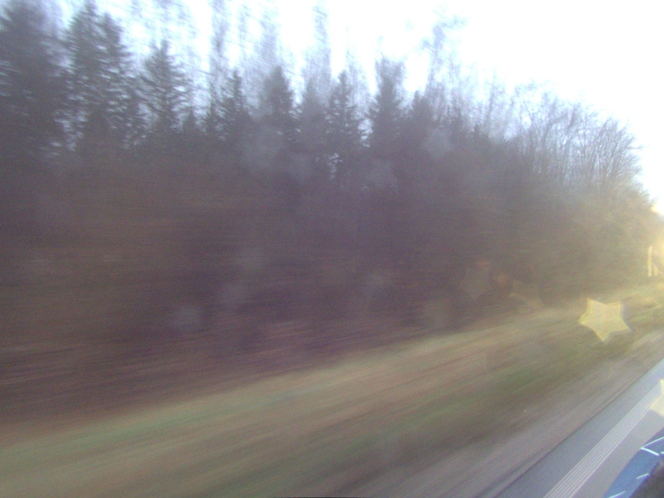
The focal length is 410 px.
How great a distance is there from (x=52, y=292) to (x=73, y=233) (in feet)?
2.66

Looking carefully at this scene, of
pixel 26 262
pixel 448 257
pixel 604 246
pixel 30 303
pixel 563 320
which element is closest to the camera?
pixel 30 303

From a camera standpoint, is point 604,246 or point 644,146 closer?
point 604,246

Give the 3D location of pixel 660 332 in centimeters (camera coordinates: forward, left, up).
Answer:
(757, -591, -145)

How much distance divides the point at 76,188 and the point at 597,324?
8854mm

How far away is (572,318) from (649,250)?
23.1m

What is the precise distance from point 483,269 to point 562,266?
6.05 meters

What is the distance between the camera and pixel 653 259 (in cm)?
2359

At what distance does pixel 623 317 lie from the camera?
27.1 feet

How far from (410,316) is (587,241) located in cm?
1214

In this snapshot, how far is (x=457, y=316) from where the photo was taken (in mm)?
12668

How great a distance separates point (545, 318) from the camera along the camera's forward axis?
28.8 feet

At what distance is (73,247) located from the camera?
16.7 ft

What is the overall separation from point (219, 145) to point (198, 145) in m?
0.95

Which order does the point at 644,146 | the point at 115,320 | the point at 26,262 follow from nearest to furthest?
the point at 26,262 < the point at 115,320 < the point at 644,146

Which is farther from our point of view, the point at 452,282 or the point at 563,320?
the point at 452,282

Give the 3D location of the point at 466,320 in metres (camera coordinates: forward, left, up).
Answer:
(11.96, -3.87, -1.97)

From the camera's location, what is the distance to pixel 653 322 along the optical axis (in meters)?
8.44

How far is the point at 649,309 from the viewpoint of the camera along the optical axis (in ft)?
31.0

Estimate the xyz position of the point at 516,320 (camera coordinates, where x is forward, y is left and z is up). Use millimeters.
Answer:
(10736, -4765, -1761)

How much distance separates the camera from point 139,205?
6710 mm

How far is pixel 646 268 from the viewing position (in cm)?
2175

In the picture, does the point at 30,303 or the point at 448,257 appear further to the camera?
the point at 448,257
